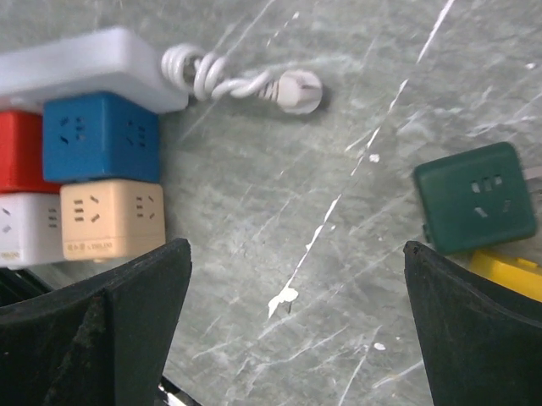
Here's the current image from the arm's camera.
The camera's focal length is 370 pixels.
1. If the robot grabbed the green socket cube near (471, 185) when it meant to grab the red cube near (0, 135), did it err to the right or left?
right
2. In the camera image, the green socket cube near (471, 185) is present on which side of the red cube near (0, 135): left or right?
right
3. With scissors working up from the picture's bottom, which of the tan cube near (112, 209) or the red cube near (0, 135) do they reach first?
the tan cube
